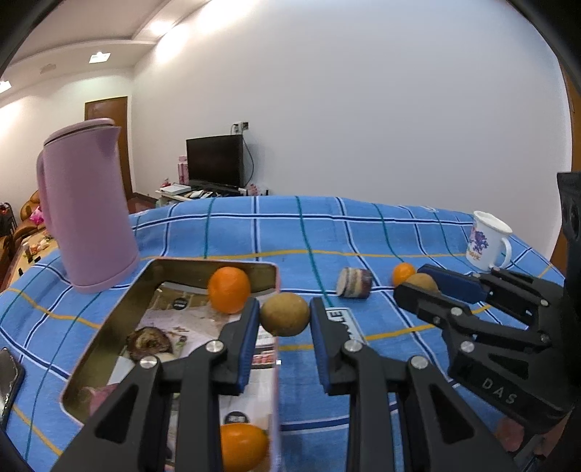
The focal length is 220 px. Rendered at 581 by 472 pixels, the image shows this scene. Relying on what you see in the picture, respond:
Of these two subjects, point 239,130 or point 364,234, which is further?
point 239,130

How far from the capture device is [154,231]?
0.34m

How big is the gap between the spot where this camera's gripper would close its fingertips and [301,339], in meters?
0.09

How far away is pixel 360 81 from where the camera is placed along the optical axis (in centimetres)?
103.1

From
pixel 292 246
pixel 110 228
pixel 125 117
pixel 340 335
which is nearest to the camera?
pixel 340 335

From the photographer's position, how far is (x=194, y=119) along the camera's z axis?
191.7 centimetres

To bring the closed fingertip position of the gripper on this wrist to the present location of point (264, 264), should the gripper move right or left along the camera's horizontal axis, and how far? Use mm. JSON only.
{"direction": "left", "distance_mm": 21}

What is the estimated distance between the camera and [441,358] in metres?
0.16

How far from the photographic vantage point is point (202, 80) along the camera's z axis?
65.73 inches

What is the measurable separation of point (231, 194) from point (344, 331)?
175.6 centimetres

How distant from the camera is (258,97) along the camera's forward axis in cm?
145.2

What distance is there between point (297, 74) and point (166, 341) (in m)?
1.70

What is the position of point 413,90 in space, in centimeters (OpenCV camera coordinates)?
(74.9, -92.1, 88.3)

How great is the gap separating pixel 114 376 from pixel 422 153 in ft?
4.80

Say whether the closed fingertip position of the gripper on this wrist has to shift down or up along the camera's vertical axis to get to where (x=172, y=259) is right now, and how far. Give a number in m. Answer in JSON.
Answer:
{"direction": "up", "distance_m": 0.023}

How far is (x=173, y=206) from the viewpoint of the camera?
370 millimetres

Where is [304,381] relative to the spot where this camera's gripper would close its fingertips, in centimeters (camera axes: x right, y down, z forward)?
(1.7, 7.3, 2.7)

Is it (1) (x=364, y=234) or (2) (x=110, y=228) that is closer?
(2) (x=110, y=228)

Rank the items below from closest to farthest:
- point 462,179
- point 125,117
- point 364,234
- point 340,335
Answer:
point 340,335 < point 364,234 < point 462,179 < point 125,117

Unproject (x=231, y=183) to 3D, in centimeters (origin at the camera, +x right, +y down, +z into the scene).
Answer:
(-43.7, -54.2, 174.9)

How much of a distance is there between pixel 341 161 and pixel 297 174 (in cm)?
34.4

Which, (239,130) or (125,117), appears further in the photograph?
(125,117)

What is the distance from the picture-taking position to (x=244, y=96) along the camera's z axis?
4.967ft

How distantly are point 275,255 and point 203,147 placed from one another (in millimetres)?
1867

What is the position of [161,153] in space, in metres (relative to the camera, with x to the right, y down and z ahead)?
(-1.679, -1.300, 2.478)

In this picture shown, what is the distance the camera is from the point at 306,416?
128 millimetres

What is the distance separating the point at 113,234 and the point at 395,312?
14.67 inches
